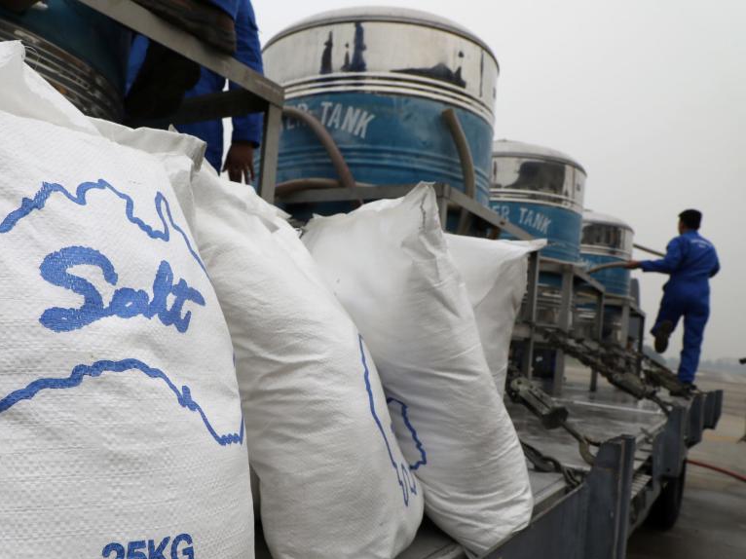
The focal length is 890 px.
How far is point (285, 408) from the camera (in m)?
2.18
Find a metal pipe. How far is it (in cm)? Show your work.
Position in the image: (324, 143)
Edge pixels: (290, 106), (355, 184)
Size in pixels = √((355 − 290)² + (184 − 106)²) = 102 px
Real size ≈ 47.6 cm
Depth = focal length × real size / size in pixels = 890 × 47.6 / 102 = 415.3 cm
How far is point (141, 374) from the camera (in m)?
1.83
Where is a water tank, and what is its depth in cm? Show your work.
Position in the image: (384, 94)
Edge pixels: (265, 71), (491, 116)
Size in pixels = √((491 − 265)² + (116 − 71)²) = 230 px
Real size ≈ 110.5 cm
Depth = focal length × real size / size in pixels = 890 × 110.5 / 230 = 427.6 cm
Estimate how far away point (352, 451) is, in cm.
217.5
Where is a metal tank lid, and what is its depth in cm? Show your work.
Position in the image: (381, 18)
Edge pixels: (270, 39), (492, 51)
Size in pixels = √((492 − 270)² + (51 − 39)²) = 222 px
Real size ≈ 106.8 cm
Depth = focal length × real size / size in pixels = 890 × 106.8 / 222 = 428.2 cm
